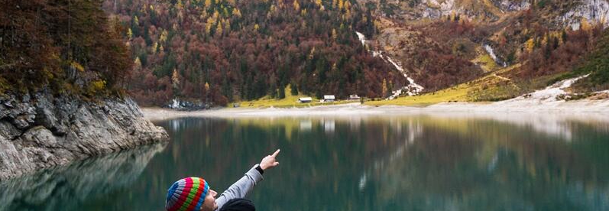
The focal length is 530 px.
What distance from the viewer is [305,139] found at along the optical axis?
52706mm

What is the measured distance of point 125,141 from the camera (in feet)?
149

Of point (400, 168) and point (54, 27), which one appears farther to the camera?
point (54, 27)

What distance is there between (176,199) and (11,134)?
30.9 m

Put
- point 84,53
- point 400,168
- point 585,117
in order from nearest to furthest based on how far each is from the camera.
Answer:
point 400,168 → point 84,53 → point 585,117

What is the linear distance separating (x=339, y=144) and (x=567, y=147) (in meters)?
19.3

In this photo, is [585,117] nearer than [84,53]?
No

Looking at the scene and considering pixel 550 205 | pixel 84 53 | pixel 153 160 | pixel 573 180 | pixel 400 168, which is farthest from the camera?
pixel 84 53

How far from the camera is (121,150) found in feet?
144

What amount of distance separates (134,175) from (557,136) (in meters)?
34.3

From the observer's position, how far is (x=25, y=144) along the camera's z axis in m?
32.8

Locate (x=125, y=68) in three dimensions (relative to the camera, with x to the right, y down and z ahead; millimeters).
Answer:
(-14649, -3267, 49338)

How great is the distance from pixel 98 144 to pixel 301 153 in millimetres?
14202

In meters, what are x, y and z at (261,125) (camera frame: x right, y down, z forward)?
(-5.32, 2.91, 80.28)

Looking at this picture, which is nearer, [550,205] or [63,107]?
[550,205]

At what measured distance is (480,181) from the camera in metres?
25.2

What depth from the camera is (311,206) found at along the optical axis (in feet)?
70.7

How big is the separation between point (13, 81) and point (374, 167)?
21.3m

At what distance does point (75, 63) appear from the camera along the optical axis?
42.5 m

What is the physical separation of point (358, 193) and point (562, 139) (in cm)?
2543

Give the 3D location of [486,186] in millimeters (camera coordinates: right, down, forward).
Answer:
(8662, 3836, 23735)

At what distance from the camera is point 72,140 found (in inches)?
1500

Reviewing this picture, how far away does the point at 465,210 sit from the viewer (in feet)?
63.7
